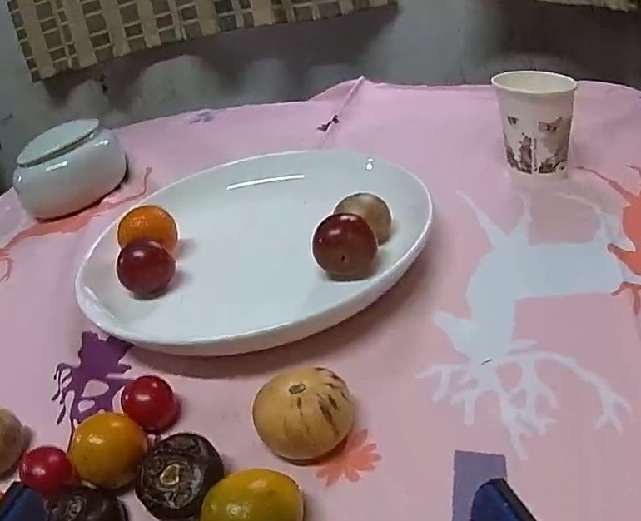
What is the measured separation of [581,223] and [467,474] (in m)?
0.218

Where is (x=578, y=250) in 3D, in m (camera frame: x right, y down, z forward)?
(0.172, -0.012, 0.310)

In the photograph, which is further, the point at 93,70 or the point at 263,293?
the point at 93,70

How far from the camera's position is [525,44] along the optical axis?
0.935 m

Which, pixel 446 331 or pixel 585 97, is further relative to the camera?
pixel 585 97

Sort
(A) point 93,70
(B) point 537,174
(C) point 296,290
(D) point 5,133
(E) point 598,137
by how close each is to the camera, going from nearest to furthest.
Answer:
1. (C) point 296,290
2. (B) point 537,174
3. (E) point 598,137
4. (A) point 93,70
5. (D) point 5,133

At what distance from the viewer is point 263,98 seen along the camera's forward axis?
1.150 m

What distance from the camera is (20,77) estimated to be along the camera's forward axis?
4.071 ft

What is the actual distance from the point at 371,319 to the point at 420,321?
29 millimetres

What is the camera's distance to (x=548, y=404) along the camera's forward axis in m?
0.221

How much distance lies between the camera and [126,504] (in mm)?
210

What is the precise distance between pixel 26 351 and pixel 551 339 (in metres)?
0.348

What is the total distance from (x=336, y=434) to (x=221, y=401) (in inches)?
2.99

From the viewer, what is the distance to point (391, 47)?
1.018 metres

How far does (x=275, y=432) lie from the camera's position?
0.214m

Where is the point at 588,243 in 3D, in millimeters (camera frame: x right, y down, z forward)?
(182, -17, 314)

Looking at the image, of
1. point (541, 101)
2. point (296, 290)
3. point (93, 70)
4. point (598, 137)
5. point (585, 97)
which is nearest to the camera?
point (296, 290)

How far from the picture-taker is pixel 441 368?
0.841ft

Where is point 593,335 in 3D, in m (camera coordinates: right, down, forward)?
(0.149, 0.035, 0.248)

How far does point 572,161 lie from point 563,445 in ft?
0.992

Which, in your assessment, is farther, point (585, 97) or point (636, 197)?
point (585, 97)

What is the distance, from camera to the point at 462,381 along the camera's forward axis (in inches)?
9.68

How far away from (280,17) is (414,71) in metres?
0.309
